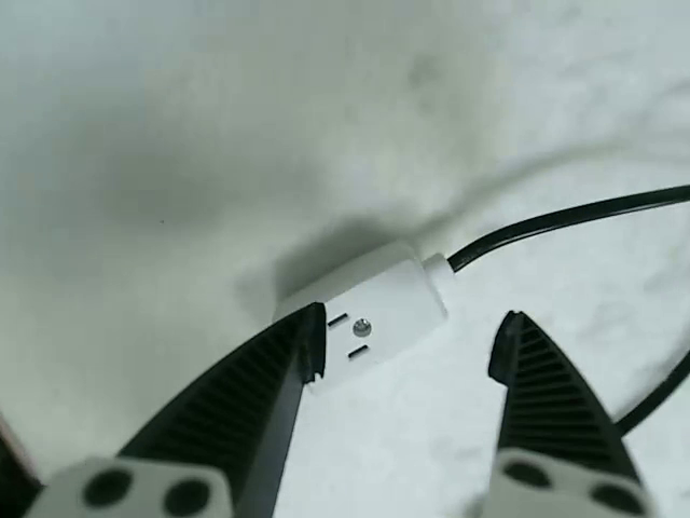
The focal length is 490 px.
[request] How far is the spot at pixel (238, 283) from me, looking through this camera (centimetres)?
[reply] 16.5 cm
[request] Of the spot at pixel (507, 444) and the spot at pixel (31, 183), which has the smaller depth?
[reply] The spot at pixel (507, 444)
[request] Which one is closer up, the spot at pixel (84, 101) or the spot at pixel (566, 362)?
[reply] The spot at pixel (566, 362)
